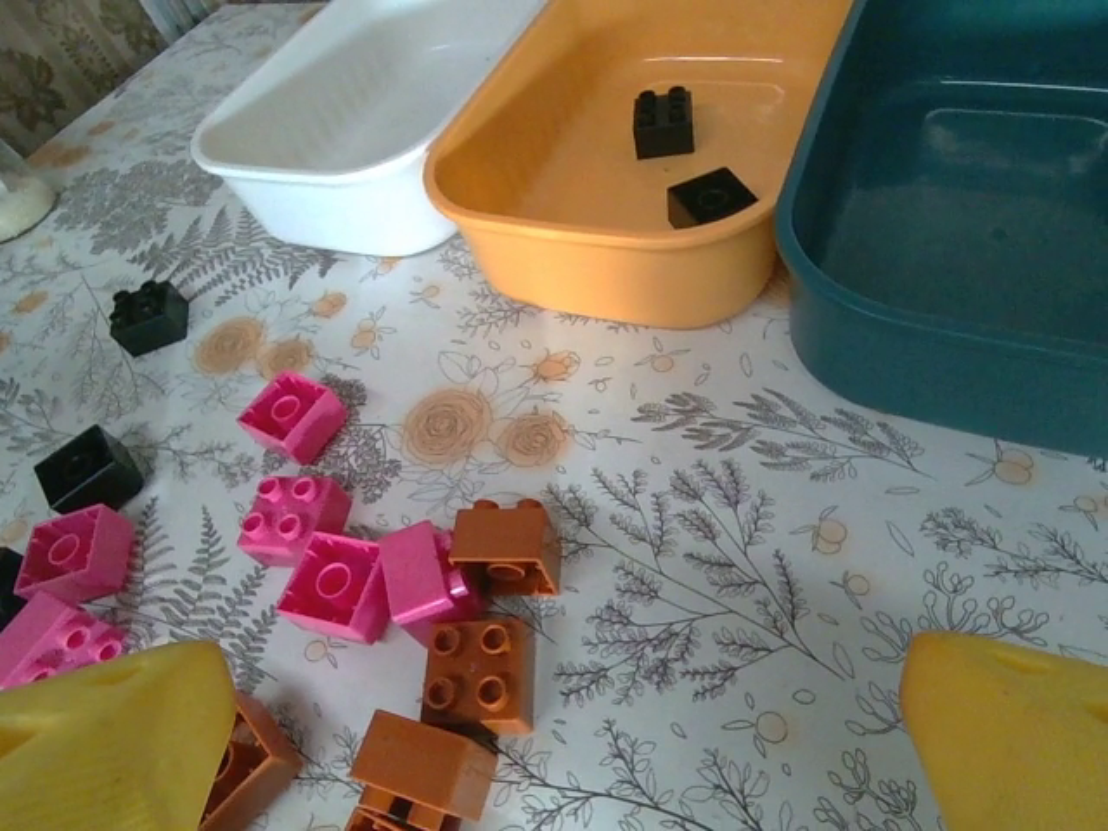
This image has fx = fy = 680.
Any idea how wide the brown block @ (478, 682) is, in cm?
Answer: 3.4
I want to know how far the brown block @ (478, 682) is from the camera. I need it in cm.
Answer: 20.4
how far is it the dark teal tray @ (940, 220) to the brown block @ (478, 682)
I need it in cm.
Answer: 27.7
